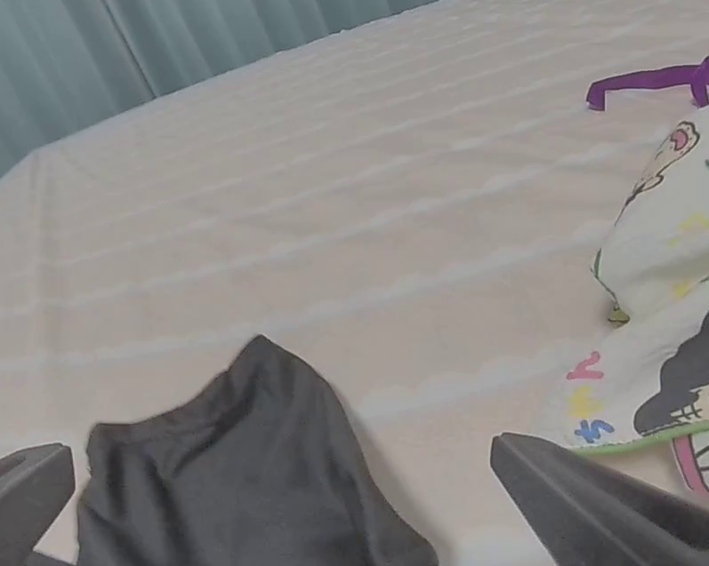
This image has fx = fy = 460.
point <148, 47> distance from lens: 120 centimetres.
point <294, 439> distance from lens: 21 centimetres.
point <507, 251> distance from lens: 28 centimetres.
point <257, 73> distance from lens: 86 centimetres.
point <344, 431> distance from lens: 20 centimetres.
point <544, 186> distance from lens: 31 centimetres.
